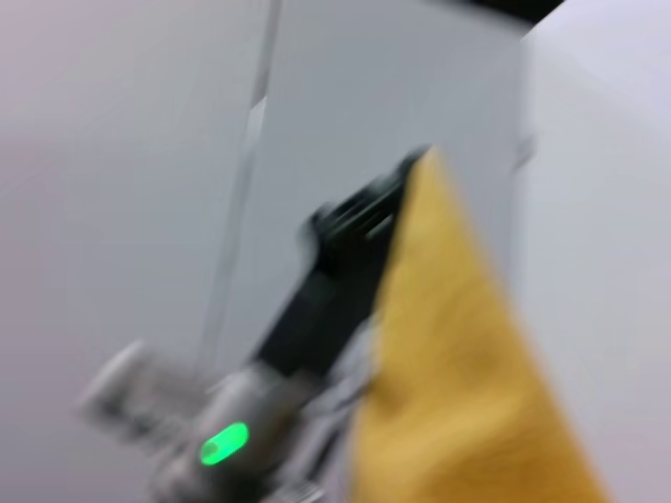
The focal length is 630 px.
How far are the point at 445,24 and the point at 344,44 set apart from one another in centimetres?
16.8

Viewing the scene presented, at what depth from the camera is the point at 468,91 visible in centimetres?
92.6

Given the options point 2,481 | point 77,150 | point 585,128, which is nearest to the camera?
point 2,481

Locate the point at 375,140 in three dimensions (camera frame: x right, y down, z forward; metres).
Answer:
(0.045, -0.152, 0.860)

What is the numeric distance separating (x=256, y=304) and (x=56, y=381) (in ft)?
0.74

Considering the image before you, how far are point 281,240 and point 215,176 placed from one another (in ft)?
0.36

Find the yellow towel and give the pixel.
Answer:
(461, 367)

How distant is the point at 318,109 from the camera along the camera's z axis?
2.750ft

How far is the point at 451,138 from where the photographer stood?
90.2 cm

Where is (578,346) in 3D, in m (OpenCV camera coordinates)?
(0.294, 0.116, 0.798)

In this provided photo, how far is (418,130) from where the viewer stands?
885 mm

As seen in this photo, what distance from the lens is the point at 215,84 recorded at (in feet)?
2.61

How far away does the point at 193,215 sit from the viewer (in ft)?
2.46

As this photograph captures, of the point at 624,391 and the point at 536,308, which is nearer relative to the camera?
the point at 624,391

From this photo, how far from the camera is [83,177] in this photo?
715mm

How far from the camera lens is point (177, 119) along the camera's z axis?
769mm

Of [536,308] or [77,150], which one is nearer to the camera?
[77,150]

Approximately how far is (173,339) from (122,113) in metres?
0.27
